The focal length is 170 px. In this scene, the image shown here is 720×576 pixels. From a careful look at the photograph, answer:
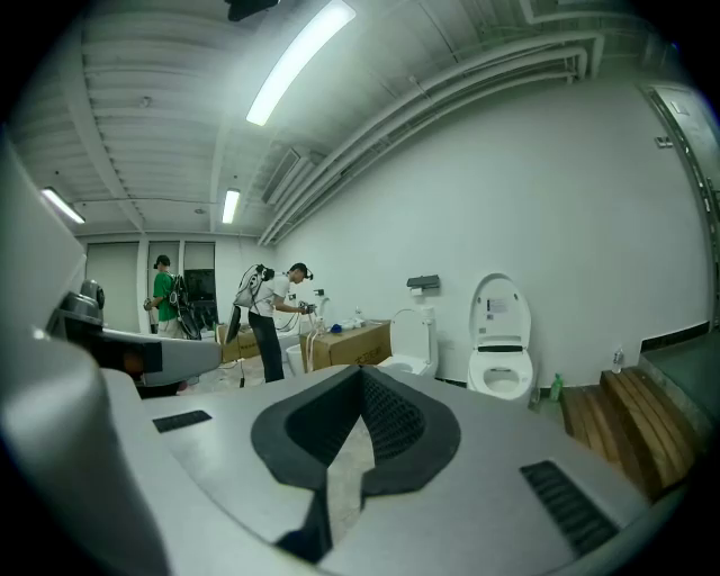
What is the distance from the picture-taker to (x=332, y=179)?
2.235m

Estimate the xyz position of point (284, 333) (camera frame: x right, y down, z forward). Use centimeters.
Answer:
(-131.2, 87.3, 264.7)

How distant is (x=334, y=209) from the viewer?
2.438 meters

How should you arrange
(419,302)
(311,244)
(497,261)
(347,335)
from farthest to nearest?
(311,244)
(419,302)
(347,335)
(497,261)

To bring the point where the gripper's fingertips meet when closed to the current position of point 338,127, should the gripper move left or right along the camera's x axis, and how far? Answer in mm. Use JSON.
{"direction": "left", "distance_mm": 274}

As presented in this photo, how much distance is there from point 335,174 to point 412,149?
1.092 metres

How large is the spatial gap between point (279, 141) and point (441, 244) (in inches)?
85.08

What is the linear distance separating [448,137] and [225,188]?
3.158 metres

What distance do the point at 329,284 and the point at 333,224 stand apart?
2.988ft

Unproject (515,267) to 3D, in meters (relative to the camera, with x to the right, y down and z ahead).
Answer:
(1.121, -0.105, 0.995)

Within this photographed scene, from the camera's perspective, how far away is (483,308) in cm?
109.1

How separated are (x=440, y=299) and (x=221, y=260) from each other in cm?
449.7

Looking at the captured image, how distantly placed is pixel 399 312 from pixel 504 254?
941 mm

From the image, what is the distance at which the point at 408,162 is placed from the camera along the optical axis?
1541 millimetres

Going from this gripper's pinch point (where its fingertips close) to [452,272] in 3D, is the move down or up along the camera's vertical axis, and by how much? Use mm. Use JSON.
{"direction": "up", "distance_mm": 127}

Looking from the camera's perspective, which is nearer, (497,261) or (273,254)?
(497,261)

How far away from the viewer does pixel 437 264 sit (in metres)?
1.437

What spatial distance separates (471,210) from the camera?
1191 mm

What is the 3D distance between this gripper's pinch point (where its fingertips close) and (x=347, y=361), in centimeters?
134.7

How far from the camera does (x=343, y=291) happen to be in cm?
235.3

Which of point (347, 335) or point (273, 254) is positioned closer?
point (347, 335)

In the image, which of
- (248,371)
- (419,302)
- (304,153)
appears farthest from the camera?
(248,371)

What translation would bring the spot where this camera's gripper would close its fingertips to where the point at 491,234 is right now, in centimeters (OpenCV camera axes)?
(99.7, -41.5, 99.9)

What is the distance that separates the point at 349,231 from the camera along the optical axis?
7.274 feet

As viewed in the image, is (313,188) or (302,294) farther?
(302,294)

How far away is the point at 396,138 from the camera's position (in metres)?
1.495

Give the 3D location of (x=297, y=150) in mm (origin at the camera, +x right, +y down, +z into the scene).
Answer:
(-778, -1580, 1677)
